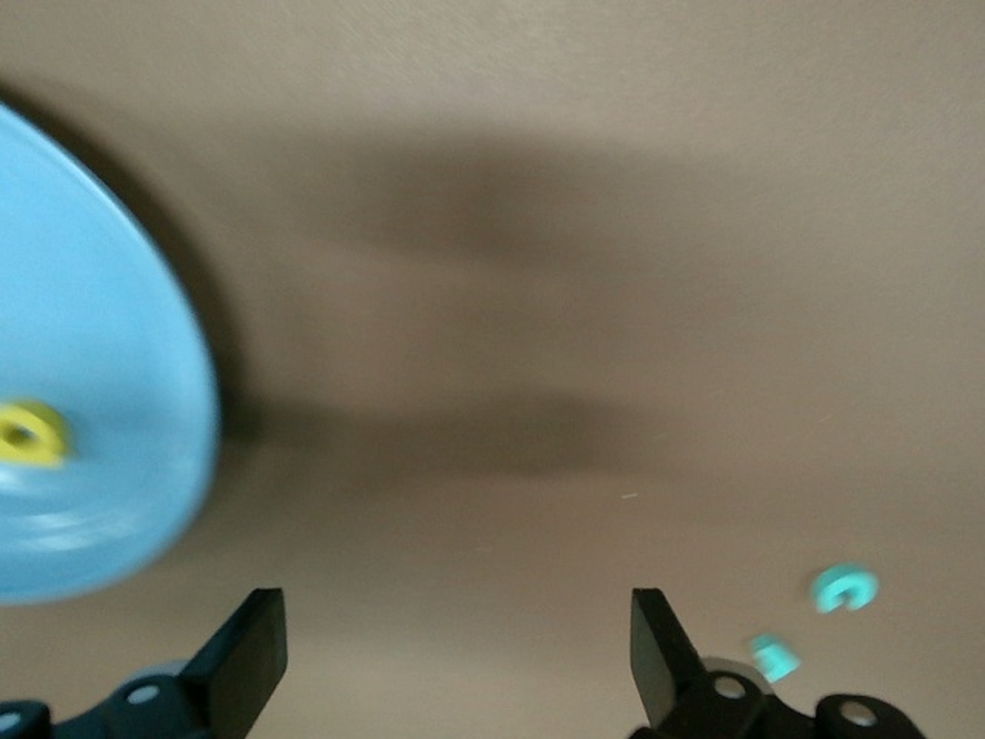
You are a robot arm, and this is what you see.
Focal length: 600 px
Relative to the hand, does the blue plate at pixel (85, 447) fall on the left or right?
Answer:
Left
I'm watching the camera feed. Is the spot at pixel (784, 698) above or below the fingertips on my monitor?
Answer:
Below
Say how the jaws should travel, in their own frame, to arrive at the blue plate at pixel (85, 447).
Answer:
14.8 centimetres to the left; 2.9 centimetres up; 6.6 centimetres forward
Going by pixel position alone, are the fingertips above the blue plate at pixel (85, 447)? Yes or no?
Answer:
No
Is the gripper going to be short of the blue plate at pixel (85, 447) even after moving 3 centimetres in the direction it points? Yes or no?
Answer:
Yes
